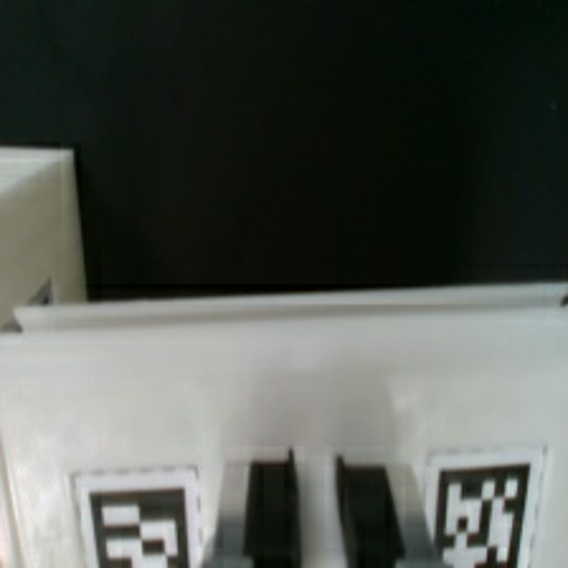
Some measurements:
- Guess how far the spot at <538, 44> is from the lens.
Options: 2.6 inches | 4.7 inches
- 4.7 inches
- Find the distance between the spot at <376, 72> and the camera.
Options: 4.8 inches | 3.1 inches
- 4.8 inches
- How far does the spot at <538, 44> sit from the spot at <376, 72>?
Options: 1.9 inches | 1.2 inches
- 1.9 inches
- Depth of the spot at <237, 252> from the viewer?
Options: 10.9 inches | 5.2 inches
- 5.2 inches
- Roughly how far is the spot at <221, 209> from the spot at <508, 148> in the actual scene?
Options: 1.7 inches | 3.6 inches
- 3.6 inches
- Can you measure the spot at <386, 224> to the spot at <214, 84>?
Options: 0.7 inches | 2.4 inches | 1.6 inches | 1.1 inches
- 2.4 inches
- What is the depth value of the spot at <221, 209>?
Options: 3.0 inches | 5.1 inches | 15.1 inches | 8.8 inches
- 5.1 inches
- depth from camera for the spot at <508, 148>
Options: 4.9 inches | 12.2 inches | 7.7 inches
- 4.9 inches
